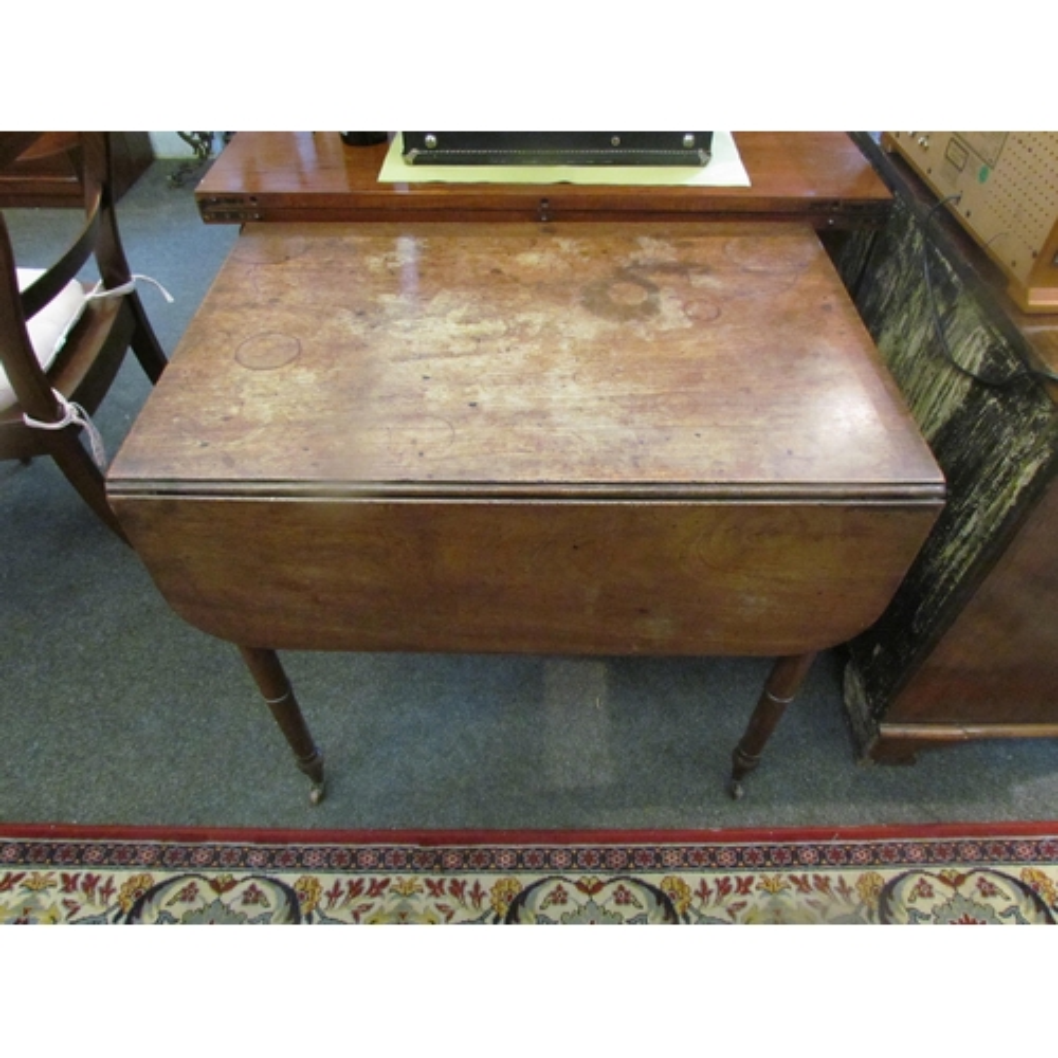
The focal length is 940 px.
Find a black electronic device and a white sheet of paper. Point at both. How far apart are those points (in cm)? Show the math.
Black electronic device: pixel (557, 149), depth ≈ 134.9 cm
White sheet of paper: pixel (574, 174), depth ≈ 135.8 cm
Offset across the image ≈ 4.2 cm
Depth offset = 135.8 - 134.9 = 0.9 cm
Total distance = √(offset across the image² + depth offset²) = √(4.2² + 0.9²) = 4.3 cm
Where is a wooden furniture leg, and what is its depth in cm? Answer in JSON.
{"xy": [286, 714], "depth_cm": 135.2}
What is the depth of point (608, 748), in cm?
157.6
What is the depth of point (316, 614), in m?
1.140
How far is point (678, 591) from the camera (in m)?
1.092
